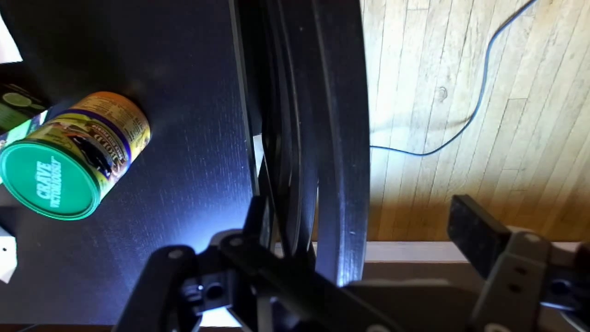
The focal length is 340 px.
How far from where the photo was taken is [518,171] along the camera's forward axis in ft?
4.35

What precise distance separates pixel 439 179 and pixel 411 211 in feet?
0.63

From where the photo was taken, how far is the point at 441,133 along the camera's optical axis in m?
1.24

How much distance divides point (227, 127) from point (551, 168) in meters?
1.41

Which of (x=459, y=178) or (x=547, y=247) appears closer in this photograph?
(x=547, y=247)

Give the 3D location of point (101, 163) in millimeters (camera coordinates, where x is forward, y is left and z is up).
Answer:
(320, 185, 5)

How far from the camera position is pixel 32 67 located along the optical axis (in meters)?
0.38

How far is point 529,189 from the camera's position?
53.94 inches

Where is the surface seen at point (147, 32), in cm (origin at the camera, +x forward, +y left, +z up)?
(35.3, 15.6, 14.2)

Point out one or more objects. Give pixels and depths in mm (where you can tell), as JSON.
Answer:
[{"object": "stacked can", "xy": [48, 179], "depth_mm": 309}, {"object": "top rail", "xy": [343, 152]}]

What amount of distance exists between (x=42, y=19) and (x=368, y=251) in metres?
1.42

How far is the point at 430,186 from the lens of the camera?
137.8cm

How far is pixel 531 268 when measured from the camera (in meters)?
0.09

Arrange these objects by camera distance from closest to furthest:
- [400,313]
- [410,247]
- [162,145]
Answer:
[400,313] → [162,145] → [410,247]

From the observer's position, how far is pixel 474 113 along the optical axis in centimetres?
120.0

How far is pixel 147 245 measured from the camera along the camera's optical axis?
52.2cm

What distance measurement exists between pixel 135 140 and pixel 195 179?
0.10 m
